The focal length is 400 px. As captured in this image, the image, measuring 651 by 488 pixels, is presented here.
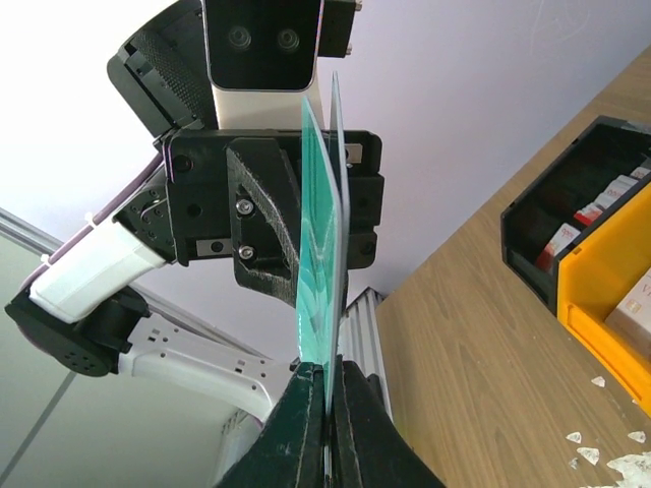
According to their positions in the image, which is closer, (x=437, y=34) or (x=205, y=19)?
(x=205, y=19)

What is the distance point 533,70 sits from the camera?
0.585 m

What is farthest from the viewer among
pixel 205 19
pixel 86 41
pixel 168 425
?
pixel 168 425

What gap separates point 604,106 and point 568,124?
5.0 centimetres

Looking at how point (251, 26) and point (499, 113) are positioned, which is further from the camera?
point (499, 113)

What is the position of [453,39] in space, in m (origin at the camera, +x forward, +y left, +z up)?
(0.568, -0.181, 0.297)

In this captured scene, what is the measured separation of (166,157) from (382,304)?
0.601m

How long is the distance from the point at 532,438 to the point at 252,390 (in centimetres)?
29.0

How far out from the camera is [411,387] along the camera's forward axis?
0.536 meters

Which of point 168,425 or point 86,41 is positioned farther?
point 168,425

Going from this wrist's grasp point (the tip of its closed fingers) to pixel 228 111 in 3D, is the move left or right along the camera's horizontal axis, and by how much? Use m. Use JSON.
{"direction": "left", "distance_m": 0.043}

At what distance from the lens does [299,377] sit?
0.264ft

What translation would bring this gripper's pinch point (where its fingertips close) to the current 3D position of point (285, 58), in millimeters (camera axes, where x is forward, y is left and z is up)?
(60, 17, 106)

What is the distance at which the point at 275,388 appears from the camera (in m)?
0.462

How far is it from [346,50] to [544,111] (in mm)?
569

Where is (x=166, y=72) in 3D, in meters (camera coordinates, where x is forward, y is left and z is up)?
(0.215, 0.087, 0.094)

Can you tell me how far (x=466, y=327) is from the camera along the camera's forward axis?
1.686 feet

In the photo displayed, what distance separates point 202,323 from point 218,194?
707 millimetres

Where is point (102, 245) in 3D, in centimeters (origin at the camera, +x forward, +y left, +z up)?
(32.3, 18.4, 0.0)

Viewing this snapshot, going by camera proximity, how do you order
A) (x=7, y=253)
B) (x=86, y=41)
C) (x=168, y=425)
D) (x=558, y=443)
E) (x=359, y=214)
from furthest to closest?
(x=168, y=425), (x=7, y=253), (x=86, y=41), (x=558, y=443), (x=359, y=214)

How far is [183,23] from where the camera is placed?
0.210 m

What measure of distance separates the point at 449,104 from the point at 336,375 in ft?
2.011

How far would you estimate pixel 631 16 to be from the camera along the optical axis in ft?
1.806

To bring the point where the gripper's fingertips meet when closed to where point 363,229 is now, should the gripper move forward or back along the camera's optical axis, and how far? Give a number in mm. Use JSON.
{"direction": "forward", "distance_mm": 106}

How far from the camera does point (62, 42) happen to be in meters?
0.564

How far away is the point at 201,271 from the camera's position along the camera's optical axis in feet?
2.523

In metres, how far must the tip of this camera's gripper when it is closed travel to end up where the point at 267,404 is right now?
0.394
